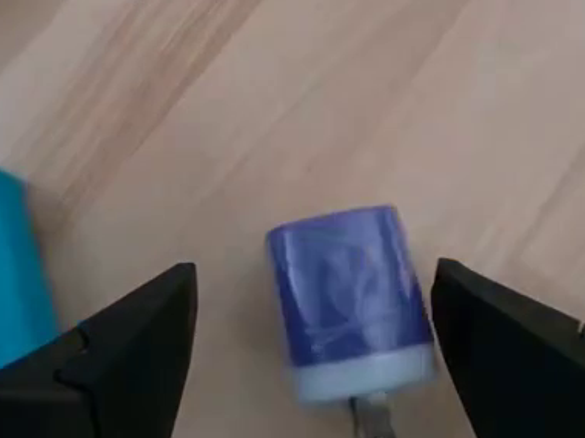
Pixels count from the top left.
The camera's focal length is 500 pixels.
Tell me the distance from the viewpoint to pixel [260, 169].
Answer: 12.8 centimeters
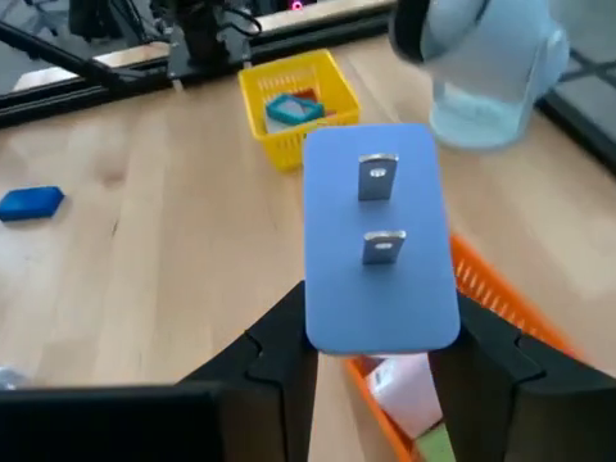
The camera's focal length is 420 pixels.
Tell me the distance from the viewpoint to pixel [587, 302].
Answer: 29.1 centimeters
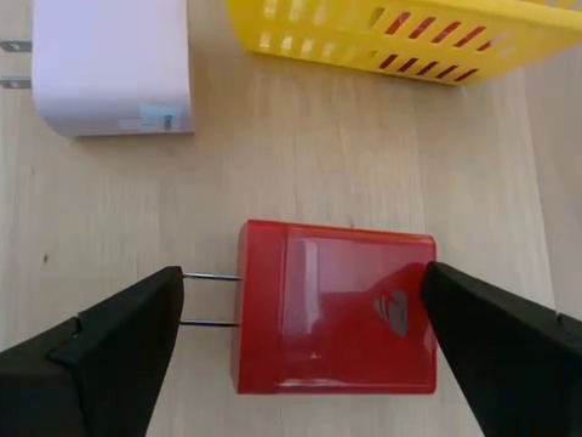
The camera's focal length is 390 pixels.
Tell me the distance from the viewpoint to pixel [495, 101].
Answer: 14.8 centimeters
